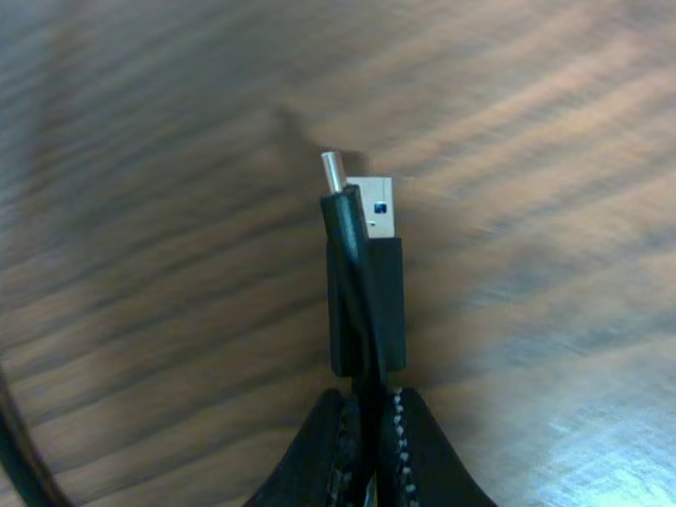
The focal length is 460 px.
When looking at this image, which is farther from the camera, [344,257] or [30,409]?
[30,409]

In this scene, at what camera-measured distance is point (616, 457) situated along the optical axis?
9.5 centimetres

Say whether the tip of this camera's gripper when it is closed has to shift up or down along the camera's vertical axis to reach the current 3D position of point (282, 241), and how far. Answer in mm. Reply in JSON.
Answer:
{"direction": "up", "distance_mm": 37}

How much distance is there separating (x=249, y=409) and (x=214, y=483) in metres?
0.019

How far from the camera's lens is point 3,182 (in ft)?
0.415

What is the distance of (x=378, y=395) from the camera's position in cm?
9.5

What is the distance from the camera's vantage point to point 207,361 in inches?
4.41

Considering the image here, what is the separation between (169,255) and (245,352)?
1.21 inches

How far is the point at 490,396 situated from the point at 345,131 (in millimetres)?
71

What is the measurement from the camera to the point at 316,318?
0.108 metres

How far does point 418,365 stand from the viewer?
104 millimetres

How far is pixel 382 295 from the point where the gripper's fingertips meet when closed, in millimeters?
25

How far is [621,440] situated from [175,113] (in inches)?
5.17

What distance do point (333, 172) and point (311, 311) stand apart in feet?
0.108

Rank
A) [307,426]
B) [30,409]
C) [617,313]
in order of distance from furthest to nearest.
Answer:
[30,409] > [617,313] > [307,426]

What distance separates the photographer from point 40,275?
12.2 cm

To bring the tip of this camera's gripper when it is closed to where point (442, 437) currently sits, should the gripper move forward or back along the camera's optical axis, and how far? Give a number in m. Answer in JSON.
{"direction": "back", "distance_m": 0.024}

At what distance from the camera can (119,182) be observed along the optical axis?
121 millimetres

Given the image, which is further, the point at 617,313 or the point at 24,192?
the point at 24,192

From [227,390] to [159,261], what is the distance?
3.6 cm

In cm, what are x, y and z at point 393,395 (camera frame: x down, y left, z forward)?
(2.9, -1.1, 9.2)

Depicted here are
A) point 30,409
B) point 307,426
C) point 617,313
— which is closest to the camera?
point 307,426

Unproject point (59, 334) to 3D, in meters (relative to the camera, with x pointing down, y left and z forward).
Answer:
(0.020, 0.070, 0.120)

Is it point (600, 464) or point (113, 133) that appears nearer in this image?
point (600, 464)

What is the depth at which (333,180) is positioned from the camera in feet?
0.350

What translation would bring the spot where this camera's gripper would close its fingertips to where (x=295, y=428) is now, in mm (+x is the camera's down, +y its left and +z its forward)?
(7, 16, 12)

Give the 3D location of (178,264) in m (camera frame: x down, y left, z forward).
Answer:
(0.003, 0.039, 0.116)
